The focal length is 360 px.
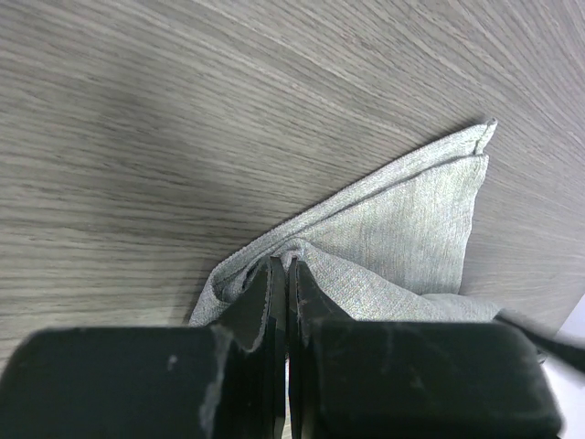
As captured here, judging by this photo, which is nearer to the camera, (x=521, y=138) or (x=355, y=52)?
(x=355, y=52)

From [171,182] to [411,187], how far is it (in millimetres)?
124

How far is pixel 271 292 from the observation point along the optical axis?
101 mm

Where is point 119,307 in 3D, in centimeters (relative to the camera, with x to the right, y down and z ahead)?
(-6.1, 3.0, 12.4)

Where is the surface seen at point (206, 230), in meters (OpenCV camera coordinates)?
(-0.032, 0.003, 0.131)

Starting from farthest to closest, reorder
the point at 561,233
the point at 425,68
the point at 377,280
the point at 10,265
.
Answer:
the point at 561,233 → the point at 377,280 → the point at 425,68 → the point at 10,265

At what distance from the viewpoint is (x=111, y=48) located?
9.0cm

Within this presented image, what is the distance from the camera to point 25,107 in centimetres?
8.6

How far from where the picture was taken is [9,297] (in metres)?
0.10

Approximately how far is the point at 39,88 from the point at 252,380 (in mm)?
86

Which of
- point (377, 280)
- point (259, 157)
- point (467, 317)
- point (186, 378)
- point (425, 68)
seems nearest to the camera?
point (186, 378)

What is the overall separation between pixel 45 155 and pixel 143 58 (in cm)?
3.6

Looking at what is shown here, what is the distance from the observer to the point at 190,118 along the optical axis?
110 mm

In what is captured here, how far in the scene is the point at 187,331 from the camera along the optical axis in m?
0.03

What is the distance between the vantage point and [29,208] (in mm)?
96

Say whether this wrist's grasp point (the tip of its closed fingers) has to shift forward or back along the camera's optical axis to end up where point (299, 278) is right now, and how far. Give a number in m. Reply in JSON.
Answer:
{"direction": "back", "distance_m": 0.036}

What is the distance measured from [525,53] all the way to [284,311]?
20.6 cm

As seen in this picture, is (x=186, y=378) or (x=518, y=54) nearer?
(x=186, y=378)

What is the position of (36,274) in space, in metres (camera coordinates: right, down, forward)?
(-0.076, 0.016, 0.104)

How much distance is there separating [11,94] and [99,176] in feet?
0.09

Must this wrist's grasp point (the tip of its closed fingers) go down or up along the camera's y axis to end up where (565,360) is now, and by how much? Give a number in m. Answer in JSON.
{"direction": "down", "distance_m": 0.046}

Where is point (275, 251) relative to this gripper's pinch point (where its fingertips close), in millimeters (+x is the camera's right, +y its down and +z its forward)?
(-4, -6, 2)

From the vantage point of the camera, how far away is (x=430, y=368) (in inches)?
1.23

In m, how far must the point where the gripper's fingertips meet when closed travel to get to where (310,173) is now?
0.04

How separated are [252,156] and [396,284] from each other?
13.2 cm

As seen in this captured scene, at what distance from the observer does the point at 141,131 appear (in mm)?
103
